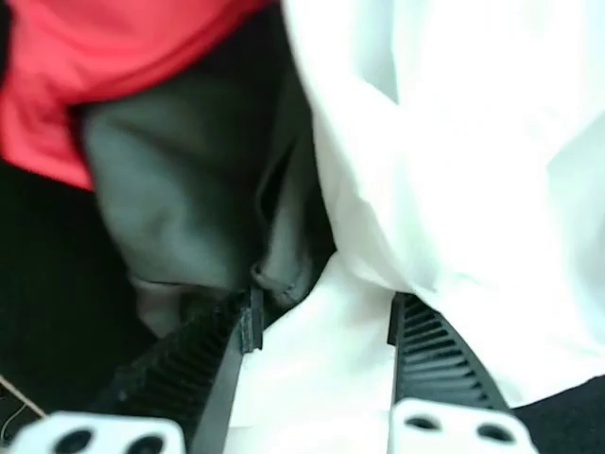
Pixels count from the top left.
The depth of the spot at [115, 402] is 8.0 cm.
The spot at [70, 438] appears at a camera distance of 7.0 cm.
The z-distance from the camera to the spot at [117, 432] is 7.0 cm.
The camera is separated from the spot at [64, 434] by 6.9 cm.
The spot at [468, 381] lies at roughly 8.8 cm from the camera.
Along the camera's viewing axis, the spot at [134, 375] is 8.6 cm out.
